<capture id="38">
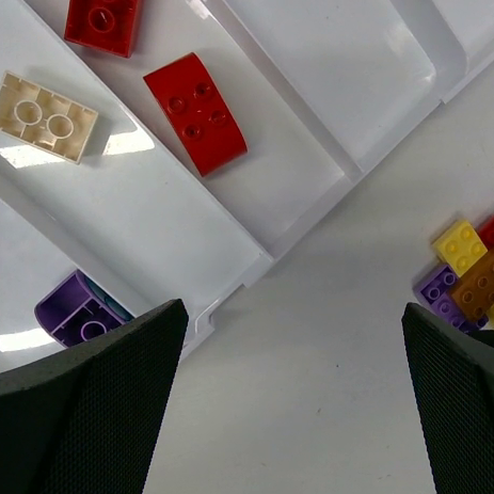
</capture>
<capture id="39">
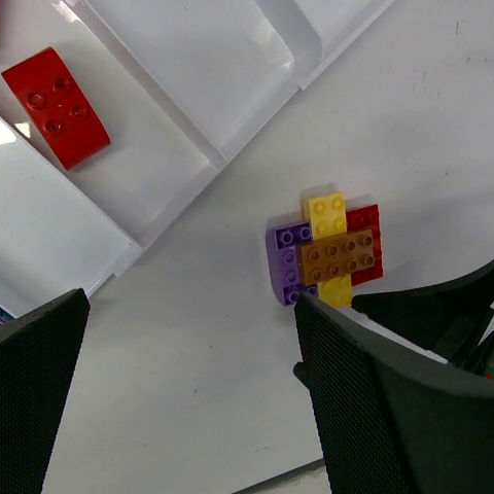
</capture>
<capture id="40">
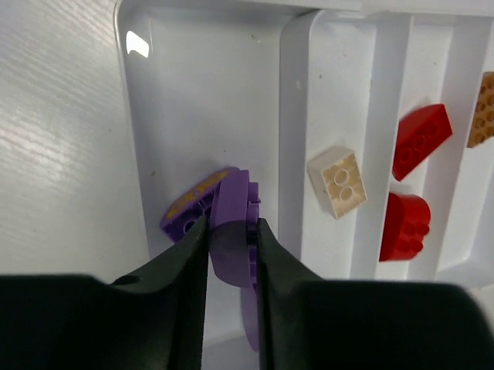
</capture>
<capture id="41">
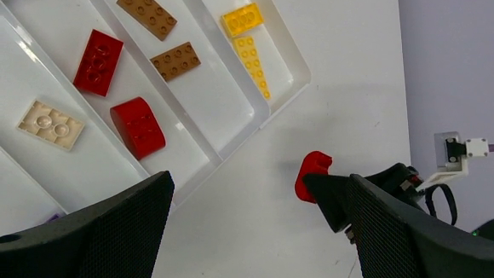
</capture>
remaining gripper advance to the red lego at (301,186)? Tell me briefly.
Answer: 12.6 centimetres more.
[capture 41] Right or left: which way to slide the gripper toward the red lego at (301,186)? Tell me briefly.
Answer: Going by the photo, right.
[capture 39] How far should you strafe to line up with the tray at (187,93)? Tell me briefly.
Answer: Roughly 0.9 centimetres to the left for the tray at (187,93).
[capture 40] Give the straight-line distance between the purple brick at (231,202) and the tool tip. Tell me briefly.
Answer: 1.1 centimetres away.
